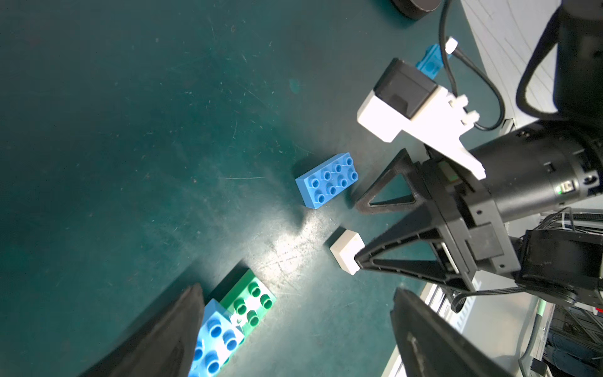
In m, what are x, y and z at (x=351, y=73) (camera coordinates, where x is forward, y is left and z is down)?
(0.256, -0.063, -0.125)

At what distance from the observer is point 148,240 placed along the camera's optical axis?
0.16m

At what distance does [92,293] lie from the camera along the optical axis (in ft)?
0.48

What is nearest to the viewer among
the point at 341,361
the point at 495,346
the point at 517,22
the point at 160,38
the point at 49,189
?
the point at 49,189

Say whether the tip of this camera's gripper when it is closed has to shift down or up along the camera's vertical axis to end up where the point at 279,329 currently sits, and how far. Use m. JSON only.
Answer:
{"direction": "down", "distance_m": 0.089}

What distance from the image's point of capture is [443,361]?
0.06m

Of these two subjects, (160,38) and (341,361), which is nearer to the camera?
(160,38)

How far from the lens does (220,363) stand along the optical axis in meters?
0.15

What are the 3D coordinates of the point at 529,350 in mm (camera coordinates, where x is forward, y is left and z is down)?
(533, -583, 395)

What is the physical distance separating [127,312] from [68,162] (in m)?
0.11

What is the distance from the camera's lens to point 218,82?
0.18 meters

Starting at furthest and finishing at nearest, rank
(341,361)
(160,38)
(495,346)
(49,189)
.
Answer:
(495,346) > (341,361) > (160,38) > (49,189)

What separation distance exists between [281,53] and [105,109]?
155 millimetres

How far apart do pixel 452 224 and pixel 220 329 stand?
0.18m

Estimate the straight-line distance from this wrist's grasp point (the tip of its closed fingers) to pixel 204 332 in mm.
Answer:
104

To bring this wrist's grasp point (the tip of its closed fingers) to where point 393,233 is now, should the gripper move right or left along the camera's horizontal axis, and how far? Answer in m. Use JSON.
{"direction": "right", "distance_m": 0.076}

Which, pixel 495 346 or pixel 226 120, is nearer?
pixel 226 120

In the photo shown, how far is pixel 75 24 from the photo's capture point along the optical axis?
0.14 m

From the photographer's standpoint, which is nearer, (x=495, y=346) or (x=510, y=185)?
(x=510, y=185)

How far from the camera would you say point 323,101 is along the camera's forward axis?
23.7 cm

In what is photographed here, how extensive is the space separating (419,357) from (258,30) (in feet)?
0.81

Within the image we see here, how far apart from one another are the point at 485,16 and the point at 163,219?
0.60 metres

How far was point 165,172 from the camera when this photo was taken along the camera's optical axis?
0.546ft

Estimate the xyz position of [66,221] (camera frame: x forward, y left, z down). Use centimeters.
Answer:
(14.0, 15.6, 2.4)

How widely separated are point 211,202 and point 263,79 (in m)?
0.12

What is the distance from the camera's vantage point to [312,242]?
0.759 ft

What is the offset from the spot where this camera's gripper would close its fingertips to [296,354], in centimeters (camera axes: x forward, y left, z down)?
(12.8, 0.3, 11.9)
